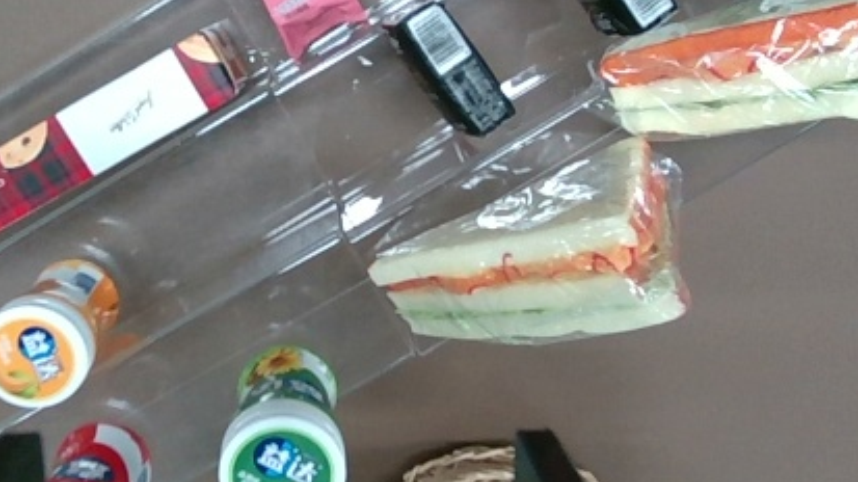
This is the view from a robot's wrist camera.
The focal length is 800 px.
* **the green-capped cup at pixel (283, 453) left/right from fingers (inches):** left: 0.6
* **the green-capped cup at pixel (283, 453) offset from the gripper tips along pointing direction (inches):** 6.8
